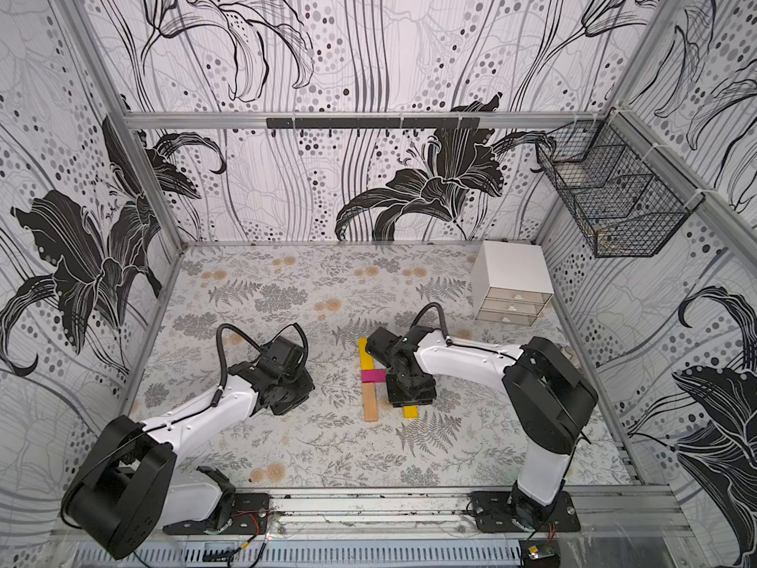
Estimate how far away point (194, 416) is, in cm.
50.2
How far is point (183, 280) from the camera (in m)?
1.149
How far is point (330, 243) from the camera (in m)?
1.270
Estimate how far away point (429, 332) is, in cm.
67.2
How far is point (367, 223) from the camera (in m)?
1.226
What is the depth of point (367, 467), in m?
0.813
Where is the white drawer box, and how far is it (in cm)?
(514, 288), 92.2 cm
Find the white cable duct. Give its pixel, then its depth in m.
(356, 551), 0.715 m
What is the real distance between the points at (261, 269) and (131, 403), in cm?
49.3
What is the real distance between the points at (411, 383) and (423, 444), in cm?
19.1
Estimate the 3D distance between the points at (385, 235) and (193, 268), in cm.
62.1
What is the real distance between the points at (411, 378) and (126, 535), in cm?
49.2
